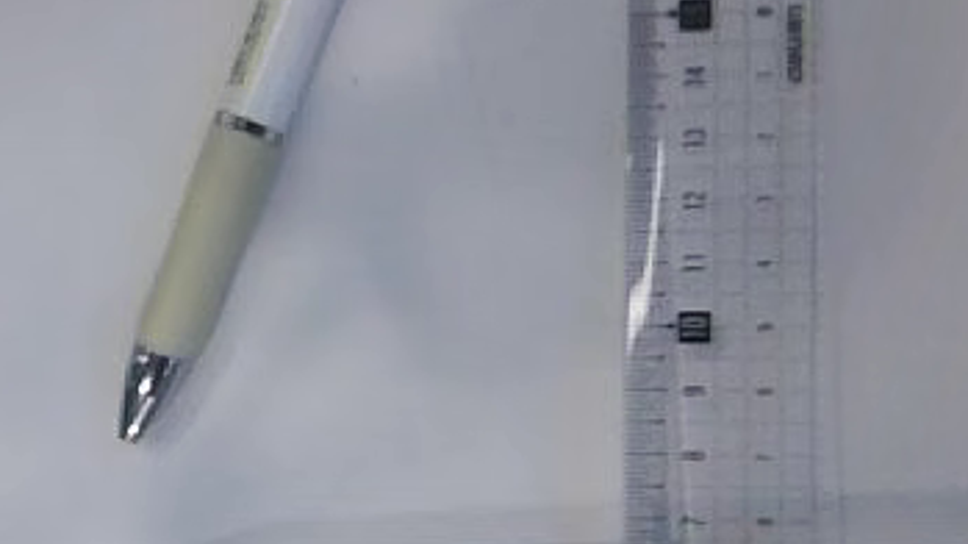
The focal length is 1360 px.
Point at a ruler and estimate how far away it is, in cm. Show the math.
Position in the image: (719, 206)
Edges: (625, 397), (816, 389)
Size in pixels = sqrt((816 - 625)^2 + (397 - 389)^2) = 191 px
Physical size ≈ 3.0 cm
Depth = focal length * physical size / size in pixels = 1360 * 3.0 / 191 = 21.4 cm
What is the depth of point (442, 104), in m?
0.22
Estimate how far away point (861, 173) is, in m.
0.22
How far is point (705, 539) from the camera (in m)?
0.22
